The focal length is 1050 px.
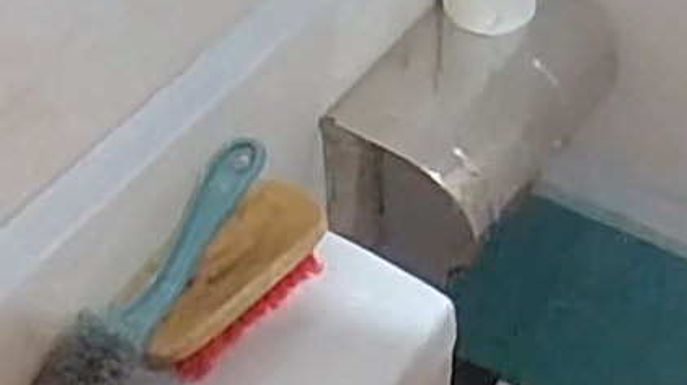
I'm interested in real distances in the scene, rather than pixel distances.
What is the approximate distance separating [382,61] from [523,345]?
0.938 feet

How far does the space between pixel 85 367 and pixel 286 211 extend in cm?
15.1

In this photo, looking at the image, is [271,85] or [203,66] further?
[271,85]

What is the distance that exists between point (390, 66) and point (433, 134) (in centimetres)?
5.7

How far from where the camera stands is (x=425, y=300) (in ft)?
2.029

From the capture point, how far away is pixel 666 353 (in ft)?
2.819

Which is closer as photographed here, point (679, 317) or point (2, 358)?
point (2, 358)

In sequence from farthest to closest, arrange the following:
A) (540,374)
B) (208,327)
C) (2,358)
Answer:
(540,374) > (208,327) > (2,358)

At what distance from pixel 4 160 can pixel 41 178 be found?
2.1 cm

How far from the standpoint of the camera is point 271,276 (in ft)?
1.885

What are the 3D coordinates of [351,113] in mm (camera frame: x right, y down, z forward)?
(5, -51, 673)

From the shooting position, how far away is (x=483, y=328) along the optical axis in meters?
0.854

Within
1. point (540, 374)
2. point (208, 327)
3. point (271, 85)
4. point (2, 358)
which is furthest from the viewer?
point (540, 374)

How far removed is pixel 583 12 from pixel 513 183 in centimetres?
14.2

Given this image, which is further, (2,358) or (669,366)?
(669,366)

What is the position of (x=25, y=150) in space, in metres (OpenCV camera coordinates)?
(-0.148, -0.019, 0.484)

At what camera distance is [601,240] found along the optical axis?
87.9 centimetres

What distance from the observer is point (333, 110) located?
0.681 m

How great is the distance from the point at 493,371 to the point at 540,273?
89 mm

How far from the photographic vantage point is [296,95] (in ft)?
2.217

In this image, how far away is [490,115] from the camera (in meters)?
0.712

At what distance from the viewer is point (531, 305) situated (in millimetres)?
859

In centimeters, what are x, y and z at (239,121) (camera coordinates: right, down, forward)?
(-6.6, -4.5, 66.0)
